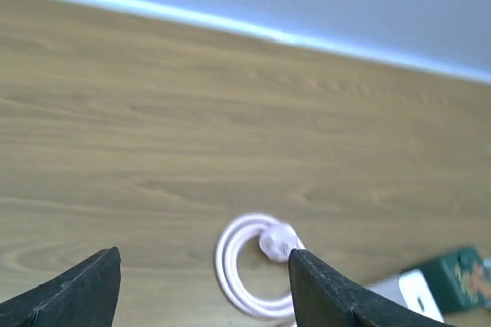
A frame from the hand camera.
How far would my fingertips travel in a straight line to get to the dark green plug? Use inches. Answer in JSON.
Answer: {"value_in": 12.7}
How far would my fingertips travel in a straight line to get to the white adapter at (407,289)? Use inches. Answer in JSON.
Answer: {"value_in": 10.8}
